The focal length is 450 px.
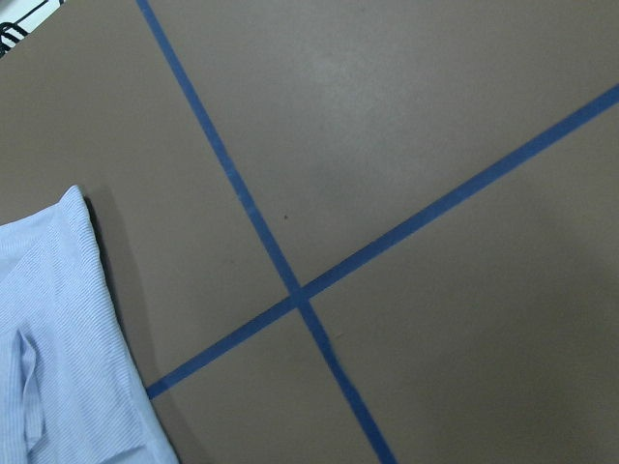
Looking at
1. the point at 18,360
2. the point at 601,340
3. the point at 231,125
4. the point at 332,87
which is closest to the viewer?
the point at 601,340

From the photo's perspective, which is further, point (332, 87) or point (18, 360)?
point (18, 360)

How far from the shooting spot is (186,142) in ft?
1.237

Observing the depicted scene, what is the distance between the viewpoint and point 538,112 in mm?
289

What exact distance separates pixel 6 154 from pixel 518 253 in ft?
1.564

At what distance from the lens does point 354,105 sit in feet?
1.091

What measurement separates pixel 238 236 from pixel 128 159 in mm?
135

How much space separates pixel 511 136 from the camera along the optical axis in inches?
11.47

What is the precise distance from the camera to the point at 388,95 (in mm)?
325

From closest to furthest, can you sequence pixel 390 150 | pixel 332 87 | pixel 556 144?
1. pixel 556 144
2. pixel 390 150
3. pixel 332 87

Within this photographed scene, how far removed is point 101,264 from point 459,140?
0.295 metres

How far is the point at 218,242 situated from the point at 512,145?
22.1 centimetres

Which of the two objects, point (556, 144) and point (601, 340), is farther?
point (556, 144)

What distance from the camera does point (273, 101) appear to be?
35.7 cm

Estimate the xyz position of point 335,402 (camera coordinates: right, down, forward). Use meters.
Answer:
(0.016, 0.114, 0.296)

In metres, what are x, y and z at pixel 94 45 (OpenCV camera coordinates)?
(-0.212, -0.181, 0.436)

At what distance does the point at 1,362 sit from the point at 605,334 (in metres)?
0.470

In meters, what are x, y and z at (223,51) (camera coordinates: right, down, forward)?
(-0.074, -0.153, 0.383)

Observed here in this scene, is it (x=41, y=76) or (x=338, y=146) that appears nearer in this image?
(x=338, y=146)

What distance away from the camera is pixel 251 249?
0.337 m

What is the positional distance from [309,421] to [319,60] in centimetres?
26.6

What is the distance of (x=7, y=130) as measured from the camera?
455 mm

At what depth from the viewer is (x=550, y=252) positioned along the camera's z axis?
10.66 inches
